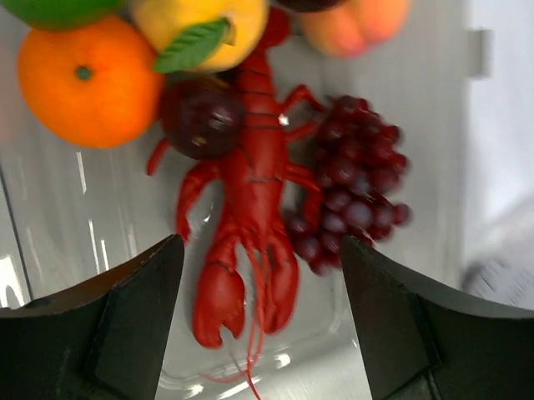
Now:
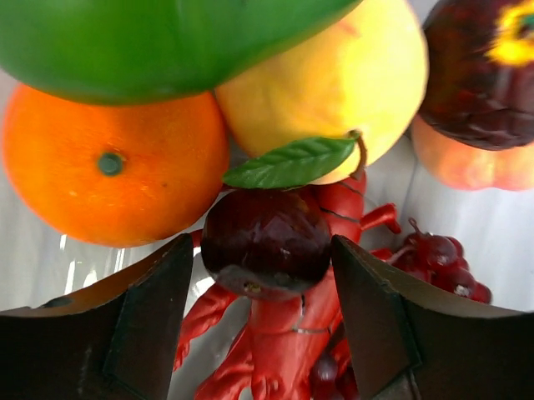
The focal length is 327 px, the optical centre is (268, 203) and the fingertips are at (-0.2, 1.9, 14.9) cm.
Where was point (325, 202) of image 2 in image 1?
[242, 86]
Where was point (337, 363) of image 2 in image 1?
[308, 222]
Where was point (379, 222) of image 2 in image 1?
[298, 99]
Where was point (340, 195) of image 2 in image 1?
[252, 79]
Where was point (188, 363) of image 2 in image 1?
[195, 243]
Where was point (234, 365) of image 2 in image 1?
[224, 227]
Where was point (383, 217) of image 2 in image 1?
[300, 94]
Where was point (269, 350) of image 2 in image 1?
[240, 204]
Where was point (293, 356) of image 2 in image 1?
[257, 201]
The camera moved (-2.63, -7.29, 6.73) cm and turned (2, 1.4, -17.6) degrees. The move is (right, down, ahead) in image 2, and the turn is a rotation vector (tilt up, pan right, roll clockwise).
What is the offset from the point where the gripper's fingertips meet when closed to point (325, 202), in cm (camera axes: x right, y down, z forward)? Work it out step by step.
In image 1: (242, 86)
Lens distortion: small
Corrected for the turn = (242, 86) rotated by (-2, -1.4, 17.6) degrees = (269, 95)
Shift in y = 95 − 202 = -107 px
Pixels from centre = 95 − 203 = -108 px
Depth = (focal length × move down − pixels from centre × move ahead) / shift = (327 × (-7.29) − (-108) × 6.73) / (-107) = (-2383.83 − (-726.84)) / (-107) = -1656.99 / (-107) = 15.5 cm
Right of the camera = (x − centre x) × depth / focal length = (325 − 268) × 15.5 / 327 = 2.7 cm
Down from the camera = (y − centre y) × depth / focal length = (202 − 203) × 15.5 / 327 = 0.0 cm
From the fingertips = (right, down, depth) − fingertips = (2.7, 0.0, 15.5) − (-0.2, 1.9, 14.9) = (2.9, -1.9, 0.6) cm
Between the fingers? no
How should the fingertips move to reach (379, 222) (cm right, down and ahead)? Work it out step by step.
In image 1: (298, 99)
Lens distortion: small
Corrected for the turn = (298, 99) rotated by (-2, -1.4, 17.6) degrees = (318, 124)
Shift in y = 124 − 222 = -98 px
Pixels from centre = 124 − 203 = -79 px
Depth = (focal length × move down − pixels from centre × move ahead) / shift = (327 × (-7.29) − (-79) × 6.73) / (-98) = (-2383.83 − (-531.67)) / (-98) = -1852.16 / (-98) = 18.9 cm
Right of the camera = (x − centre x) × depth / focal length = (379 − 268) × 18.9 / 327 = 6.4 cm
Down from the camera = (y − centre y) × depth / focal length = (222 − 203) × 18.9 / 327 = 1.1 cm
From the fingertips = (right, down, depth) − fingertips = (6.4, 1.1, 18.9) − (-0.2, 1.9, 14.9) = (6.6, -0.8, 4.0) cm
Between the fingers? no
